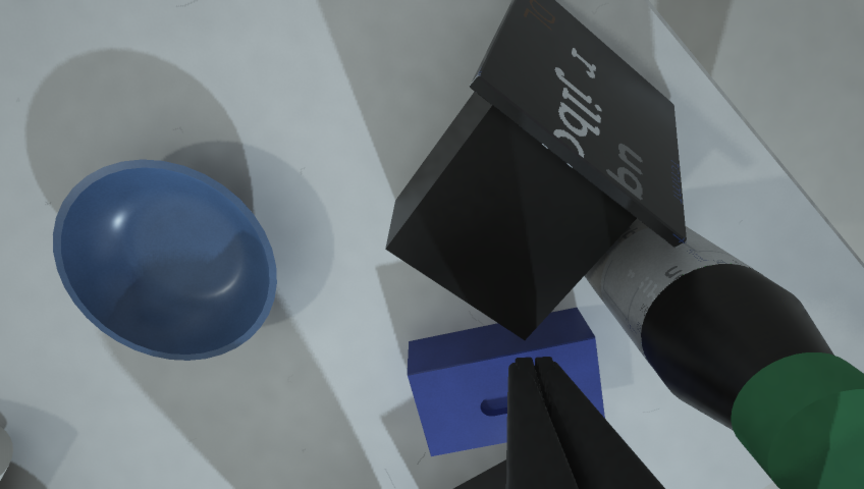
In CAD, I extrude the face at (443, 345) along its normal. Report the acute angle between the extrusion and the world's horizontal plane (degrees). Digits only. 0
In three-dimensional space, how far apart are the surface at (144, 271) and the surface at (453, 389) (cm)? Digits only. 14.5
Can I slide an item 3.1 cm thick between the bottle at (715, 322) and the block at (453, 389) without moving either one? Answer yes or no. No
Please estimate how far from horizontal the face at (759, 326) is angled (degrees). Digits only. 71
